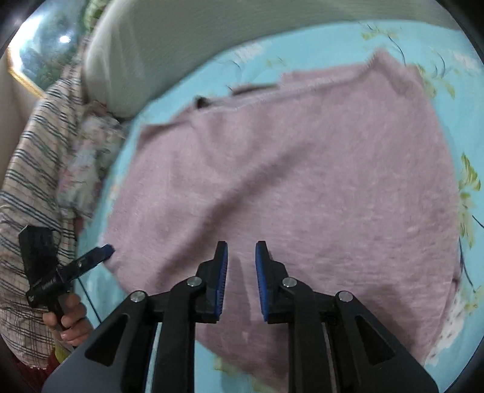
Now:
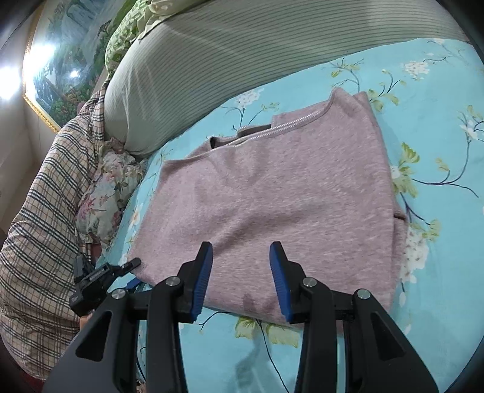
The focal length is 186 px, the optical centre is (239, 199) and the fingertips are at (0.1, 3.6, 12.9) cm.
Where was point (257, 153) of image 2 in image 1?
[257, 123]
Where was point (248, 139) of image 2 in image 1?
[246, 103]
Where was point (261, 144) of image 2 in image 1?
[264, 111]
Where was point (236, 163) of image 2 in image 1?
[226, 134]
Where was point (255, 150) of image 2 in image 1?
[254, 119]
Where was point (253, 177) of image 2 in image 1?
[246, 156]
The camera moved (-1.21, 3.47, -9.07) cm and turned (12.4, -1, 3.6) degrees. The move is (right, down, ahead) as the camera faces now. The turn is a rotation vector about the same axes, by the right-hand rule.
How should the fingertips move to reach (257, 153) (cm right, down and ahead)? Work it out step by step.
Match in image 1: (257, 123)
Lens distortion: too large to triangulate
Depth ≈ 27.3 cm
Right of the camera ≈ 2.7 cm
Down from the camera ≈ -6.9 cm
From the fingertips = (right, down, depth) − fingertips = (2.7, -6.9, 27.3) − (0.1, 3.6, 12.9) = (2.6, -10.5, 14.4) cm
Between the fingers? no
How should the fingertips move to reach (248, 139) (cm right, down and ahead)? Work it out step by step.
Match in image 1: (246, 103)
Lens distortion: too large to triangulate
Depth ≈ 30.3 cm
Right of the camera ≈ 1.4 cm
Down from the camera ≈ -10.0 cm
From the fingertips = (right, down, depth) − fingertips = (1.4, -10.0, 30.3) − (0.1, 3.6, 12.9) = (1.3, -13.6, 17.4) cm
Between the fingers? no
